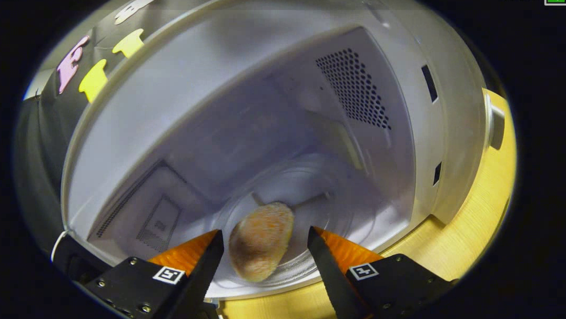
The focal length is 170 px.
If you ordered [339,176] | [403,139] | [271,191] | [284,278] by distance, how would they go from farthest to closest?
[271,191] > [339,176] > [284,278] > [403,139]

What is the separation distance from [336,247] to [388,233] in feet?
0.222

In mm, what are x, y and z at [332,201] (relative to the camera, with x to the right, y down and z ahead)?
(61, 57, 194)

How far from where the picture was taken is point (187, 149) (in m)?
0.276

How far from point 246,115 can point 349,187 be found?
19.8 centimetres

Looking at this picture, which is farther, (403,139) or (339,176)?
(339,176)

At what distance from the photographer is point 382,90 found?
67mm

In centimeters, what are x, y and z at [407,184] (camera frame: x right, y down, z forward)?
(9.1, 2.0, 9.7)

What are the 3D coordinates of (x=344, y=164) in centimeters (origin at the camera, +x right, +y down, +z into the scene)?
(8.3, 0.8, 21.7)

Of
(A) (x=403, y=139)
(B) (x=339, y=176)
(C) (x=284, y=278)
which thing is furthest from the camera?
(B) (x=339, y=176)

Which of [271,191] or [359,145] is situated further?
[271,191]

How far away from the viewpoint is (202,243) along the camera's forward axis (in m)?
0.106

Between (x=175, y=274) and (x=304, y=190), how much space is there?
0.198 metres

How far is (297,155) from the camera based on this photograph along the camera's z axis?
0.298m

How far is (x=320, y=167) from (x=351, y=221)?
106 millimetres

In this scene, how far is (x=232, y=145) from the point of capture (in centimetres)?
29.0

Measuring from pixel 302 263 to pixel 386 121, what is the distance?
0.166 m

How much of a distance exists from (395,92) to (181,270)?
14.9 cm

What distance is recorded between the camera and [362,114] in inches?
4.05

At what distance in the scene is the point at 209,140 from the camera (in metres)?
0.276

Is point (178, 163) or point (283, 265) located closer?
point (283, 265)

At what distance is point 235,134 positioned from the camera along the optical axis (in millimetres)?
279

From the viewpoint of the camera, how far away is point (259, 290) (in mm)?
135
